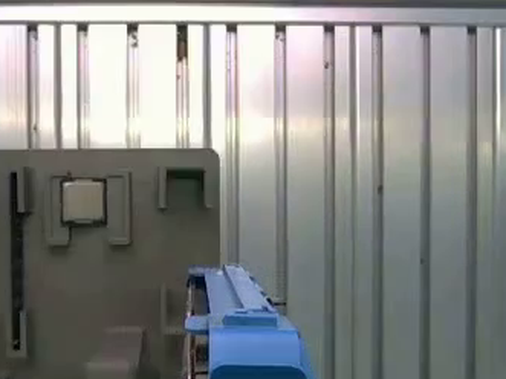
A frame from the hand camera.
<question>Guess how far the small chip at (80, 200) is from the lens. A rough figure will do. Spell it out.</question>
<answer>Four hundred seventy-one millimetres</answer>
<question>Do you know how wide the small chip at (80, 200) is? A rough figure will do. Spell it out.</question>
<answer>Thirty-three millimetres</answer>
